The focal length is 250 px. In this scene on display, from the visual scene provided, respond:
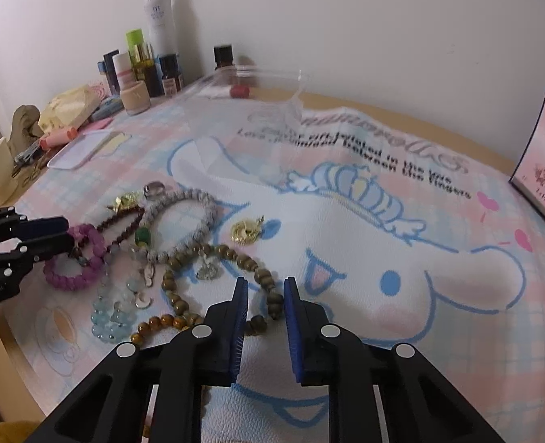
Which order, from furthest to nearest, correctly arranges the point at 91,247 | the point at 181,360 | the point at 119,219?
1. the point at 119,219
2. the point at 91,247
3. the point at 181,360

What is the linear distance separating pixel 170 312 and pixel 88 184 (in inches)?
7.47

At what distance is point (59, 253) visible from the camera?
0.15m

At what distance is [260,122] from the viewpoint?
6.18 inches

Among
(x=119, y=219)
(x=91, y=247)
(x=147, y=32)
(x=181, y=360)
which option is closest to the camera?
(x=181, y=360)

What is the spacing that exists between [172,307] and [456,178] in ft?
0.94

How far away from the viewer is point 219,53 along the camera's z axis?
328mm

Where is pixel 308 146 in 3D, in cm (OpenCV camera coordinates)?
(3.6, -7.5, 24.0)

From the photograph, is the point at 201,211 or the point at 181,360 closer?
the point at 181,360

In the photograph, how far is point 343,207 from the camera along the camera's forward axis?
17.8 cm

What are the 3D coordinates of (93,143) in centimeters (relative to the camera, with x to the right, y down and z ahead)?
(-25.8, -11.4, 27.7)

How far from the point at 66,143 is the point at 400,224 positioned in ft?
1.56

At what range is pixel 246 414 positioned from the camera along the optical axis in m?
0.09

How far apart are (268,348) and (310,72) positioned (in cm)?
39.0

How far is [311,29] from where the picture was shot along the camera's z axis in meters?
0.29

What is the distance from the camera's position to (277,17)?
0.29 meters

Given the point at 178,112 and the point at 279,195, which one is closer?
the point at 279,195

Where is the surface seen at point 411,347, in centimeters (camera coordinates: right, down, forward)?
(4.7, 4.2, 6.6)

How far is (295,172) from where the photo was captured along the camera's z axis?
0.697 ft

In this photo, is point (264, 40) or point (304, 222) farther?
point (264, 40)

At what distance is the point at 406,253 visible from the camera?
6.12 inches

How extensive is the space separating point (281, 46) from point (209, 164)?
0.28m

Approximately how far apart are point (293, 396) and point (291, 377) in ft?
0.03
